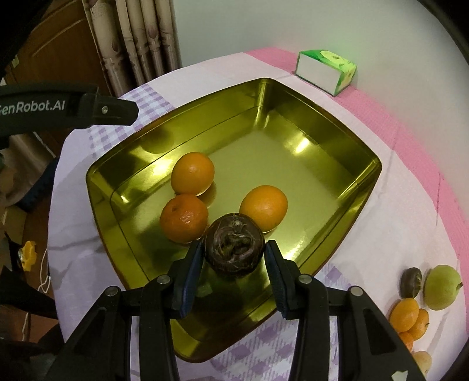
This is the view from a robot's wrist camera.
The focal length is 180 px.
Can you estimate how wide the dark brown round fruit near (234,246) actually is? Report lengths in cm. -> 4.0 centimeters
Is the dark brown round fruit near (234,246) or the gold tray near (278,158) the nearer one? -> the dark brown round fruit
